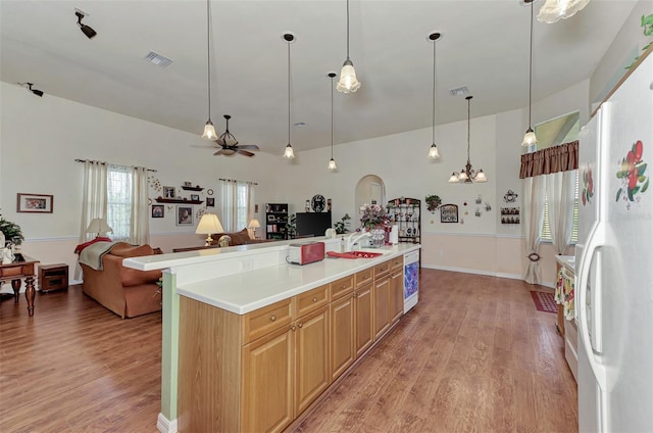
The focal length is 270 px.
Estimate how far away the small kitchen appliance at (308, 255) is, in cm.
250.0
